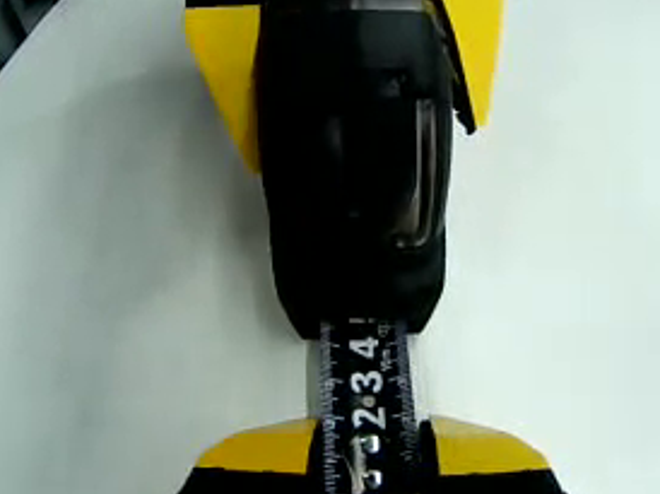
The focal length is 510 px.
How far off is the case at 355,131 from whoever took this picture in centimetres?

~10.2 cm

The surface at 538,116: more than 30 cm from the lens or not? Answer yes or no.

no

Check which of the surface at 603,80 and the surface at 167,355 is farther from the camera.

the surface at 603,80

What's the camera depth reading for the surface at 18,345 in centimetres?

~14.7 cm

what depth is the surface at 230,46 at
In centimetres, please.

~12.3 cm

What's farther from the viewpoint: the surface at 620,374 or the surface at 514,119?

the surface at 514,119

